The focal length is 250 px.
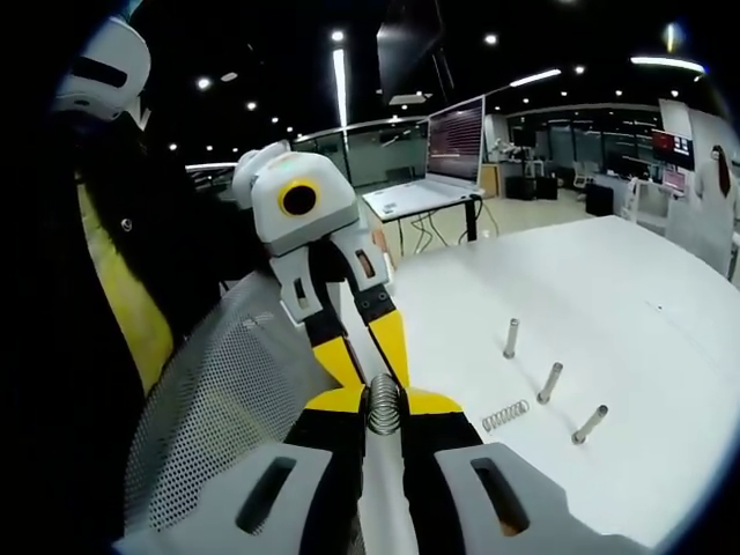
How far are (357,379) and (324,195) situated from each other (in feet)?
0.390

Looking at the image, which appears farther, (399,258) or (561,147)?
(561,147)

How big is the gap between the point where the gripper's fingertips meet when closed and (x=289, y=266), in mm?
116

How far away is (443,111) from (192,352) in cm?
82.0

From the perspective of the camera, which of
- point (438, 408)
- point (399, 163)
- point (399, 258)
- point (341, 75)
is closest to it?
point (438, 408)

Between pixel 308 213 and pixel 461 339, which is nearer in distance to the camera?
pixel 308 213

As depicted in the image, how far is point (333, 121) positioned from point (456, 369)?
602.6 cm

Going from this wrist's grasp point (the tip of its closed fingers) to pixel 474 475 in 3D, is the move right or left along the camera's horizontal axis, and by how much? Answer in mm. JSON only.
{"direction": "right", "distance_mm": 20}

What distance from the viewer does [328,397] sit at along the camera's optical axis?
0.096 meters

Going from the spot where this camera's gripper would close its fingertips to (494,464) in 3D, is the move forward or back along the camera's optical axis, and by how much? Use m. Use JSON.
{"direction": "back", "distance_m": 0.078}

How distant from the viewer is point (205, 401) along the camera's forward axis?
144mm

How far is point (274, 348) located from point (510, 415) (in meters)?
0.275

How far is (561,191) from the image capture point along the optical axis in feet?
12.640

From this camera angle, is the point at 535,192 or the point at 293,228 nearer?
the point at 293,228

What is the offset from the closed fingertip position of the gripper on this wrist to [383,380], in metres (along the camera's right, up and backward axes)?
(-0.002, 0.007, -0.004)

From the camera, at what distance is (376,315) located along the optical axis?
0.151 meters

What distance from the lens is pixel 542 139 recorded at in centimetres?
366.8

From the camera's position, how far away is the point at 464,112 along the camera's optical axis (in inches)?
19.58

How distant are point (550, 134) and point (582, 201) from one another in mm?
1570

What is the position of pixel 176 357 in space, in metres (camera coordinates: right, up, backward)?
(-0.169, -0.063, -0.144)

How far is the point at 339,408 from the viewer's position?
86mm

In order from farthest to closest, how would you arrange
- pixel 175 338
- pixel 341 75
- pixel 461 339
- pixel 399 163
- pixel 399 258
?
pixel 399 163 → pixel 341 75 → pixel 399 258 → pixel 461 339 → pixel 175 338

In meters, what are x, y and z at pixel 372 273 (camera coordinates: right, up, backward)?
(-0.005, 0.006, -0.170)

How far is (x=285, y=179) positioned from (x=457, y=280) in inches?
16.30

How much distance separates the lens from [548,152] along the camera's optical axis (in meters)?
3.681

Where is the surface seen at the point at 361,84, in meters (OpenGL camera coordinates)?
(-0.347, 3.775, -3.551)

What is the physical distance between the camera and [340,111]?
4410mm
